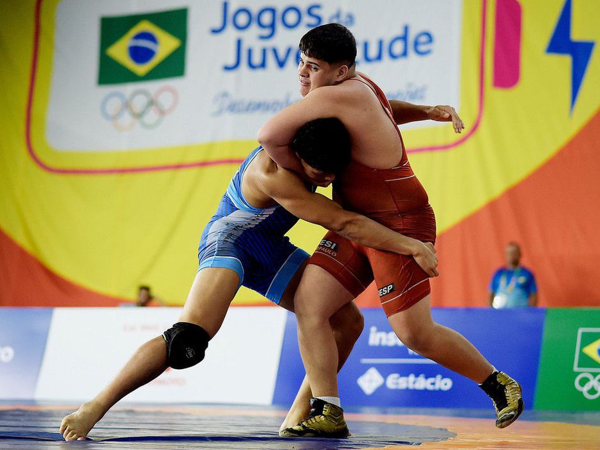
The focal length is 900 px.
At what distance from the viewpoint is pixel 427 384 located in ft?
20.3

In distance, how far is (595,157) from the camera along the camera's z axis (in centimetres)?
910

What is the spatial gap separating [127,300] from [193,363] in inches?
312

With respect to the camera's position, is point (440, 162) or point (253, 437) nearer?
point (253, 437)

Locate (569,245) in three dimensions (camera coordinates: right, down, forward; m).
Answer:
(2.73, 0.21, 9.18)

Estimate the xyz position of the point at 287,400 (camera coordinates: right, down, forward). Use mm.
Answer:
(-87, 1256, 6418)

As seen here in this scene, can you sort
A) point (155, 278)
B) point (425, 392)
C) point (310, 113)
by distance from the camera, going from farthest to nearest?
point (155, 278), point (425, 392), point (310, 113)

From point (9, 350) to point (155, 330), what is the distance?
1378 millimetres

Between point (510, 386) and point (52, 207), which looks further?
point (52, 207)

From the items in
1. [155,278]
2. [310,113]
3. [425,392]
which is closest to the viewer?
[310,113]

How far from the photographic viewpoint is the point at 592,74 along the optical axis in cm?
913

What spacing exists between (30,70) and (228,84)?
117 inches

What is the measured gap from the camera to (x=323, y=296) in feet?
11.2

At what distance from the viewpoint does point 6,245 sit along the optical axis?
11.7 meters

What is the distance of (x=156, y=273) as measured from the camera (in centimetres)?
1090

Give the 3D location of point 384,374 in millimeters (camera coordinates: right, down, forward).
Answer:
(592, 1052, 6346)

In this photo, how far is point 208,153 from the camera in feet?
35.3

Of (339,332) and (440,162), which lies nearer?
(339,332)

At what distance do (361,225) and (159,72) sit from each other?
27.6ft

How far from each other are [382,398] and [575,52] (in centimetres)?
469

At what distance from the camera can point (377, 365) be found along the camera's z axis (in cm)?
639

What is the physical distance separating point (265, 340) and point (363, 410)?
1.19 metres

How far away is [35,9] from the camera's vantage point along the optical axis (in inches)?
466
